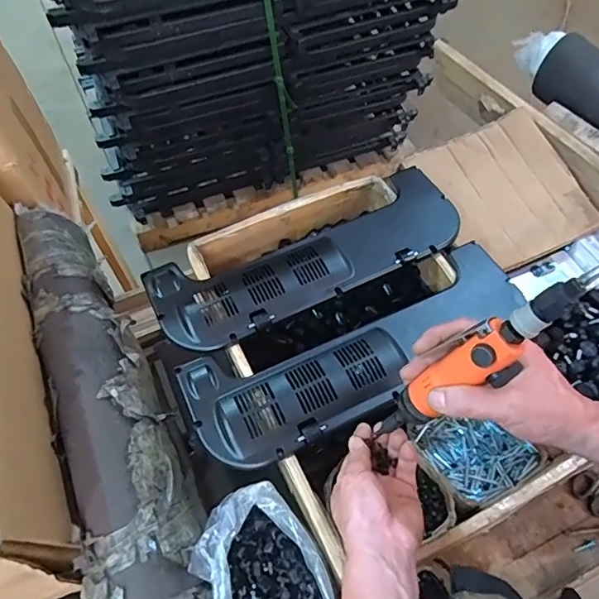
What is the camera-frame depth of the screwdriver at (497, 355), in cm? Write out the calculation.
Edge pixels: (375, 436), (593, 277)
Actual size parallel to the image plane ≈ 24.0 cm
Apparent size = sqrt((593 - 375)^2 + (436 - 277)^2) = 270 px
Focal length ≈ 500 px
Depth = focal length * actual size / apparent size = 500 * 24.0 / 270 = 44.4 cm
